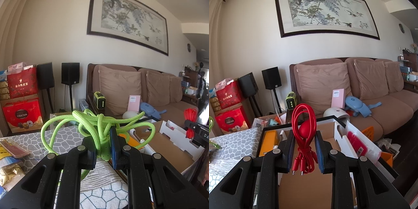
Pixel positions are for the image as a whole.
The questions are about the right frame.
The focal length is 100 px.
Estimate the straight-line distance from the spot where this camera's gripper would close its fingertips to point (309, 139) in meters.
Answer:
0.03

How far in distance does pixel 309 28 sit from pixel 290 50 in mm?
417

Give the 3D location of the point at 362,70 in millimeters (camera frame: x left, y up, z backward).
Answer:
(-587, 401, -1039)

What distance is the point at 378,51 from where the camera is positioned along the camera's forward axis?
1310 millimetres

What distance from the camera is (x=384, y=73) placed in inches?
42.12

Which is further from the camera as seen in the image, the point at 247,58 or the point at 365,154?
the point at 247,58

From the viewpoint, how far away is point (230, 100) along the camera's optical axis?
69.0cm

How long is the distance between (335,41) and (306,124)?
138.6 centimetres

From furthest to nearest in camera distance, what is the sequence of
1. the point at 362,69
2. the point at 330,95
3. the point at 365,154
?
the point at 362,69 → the point at 330,95 → the point at 365,154

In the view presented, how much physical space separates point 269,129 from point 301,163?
277 millimetres

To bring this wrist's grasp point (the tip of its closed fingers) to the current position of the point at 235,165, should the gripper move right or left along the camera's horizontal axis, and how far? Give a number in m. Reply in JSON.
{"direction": "left", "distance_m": 0.048}

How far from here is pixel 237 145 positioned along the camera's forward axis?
1.068 ft

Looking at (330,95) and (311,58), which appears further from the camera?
(311,58)

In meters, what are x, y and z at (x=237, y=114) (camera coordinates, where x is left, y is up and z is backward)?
(0.664, -0.083, -0.672)

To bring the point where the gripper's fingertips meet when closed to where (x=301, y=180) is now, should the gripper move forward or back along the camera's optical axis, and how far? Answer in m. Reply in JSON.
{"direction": "forward", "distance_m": 0.054}

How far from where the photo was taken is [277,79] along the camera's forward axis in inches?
38.55

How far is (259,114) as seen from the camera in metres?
1.03

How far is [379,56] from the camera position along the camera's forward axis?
1340 millimetres

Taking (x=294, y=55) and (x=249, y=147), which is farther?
(x=294, y=55)

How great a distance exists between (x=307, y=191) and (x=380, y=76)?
1.39m

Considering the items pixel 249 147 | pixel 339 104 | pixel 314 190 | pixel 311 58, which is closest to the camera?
pixel 314 190

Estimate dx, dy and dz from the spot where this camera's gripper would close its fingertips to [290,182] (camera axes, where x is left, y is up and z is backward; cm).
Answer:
(4.0, -14.5, -4.9)

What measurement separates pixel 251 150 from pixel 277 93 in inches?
37.92

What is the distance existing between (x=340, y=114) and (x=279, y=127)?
1.396 ft

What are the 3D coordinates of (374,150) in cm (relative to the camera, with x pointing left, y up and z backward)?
(-14.9, -10.7, -18.5)

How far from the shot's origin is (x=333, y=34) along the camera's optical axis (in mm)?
1093

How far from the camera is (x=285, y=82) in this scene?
3.829 ft
